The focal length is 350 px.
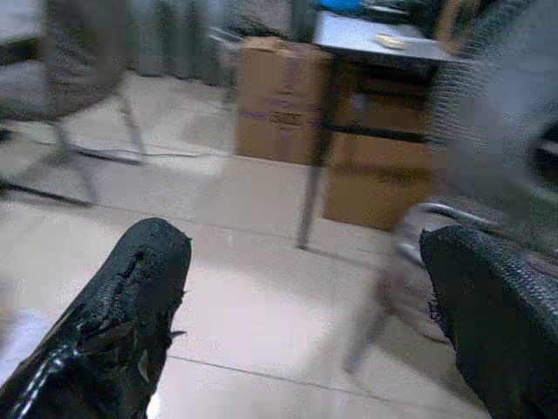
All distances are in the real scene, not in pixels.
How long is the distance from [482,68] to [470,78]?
2.3cm

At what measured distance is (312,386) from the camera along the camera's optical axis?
91.2 cm

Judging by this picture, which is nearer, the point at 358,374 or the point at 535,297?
the point at 535,297

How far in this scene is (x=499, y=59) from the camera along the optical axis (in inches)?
20.83

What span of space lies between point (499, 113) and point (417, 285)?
317 millimetres

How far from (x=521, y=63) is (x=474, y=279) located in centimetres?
56.5

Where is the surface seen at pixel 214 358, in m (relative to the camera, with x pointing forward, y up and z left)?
(0.953, -0.412, 0.175)

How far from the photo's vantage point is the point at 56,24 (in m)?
1.036

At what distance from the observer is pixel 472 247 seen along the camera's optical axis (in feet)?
0.255

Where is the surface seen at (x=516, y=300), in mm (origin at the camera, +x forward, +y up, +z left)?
(67, -18, -45)

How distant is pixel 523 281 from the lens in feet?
0.220

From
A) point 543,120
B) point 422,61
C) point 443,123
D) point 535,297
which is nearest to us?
point 535,297

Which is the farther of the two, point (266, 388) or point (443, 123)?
point (266, 388)

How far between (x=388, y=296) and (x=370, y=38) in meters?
0.732

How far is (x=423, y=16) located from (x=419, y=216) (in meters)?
0.782

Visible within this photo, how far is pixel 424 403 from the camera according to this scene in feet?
2.945

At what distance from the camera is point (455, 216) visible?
811 mm

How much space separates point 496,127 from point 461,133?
6.4cm

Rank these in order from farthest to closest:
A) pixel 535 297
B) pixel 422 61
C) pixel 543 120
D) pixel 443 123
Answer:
pixel 422 61 > pixel 443 123 > pixel 543 120 > pixel 535 297

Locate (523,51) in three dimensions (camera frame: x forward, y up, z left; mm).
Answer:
(503, 218, -347)

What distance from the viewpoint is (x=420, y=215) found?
2.630ft

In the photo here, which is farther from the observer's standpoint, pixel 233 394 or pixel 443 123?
pixel 233 394

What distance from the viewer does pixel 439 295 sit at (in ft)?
0.318
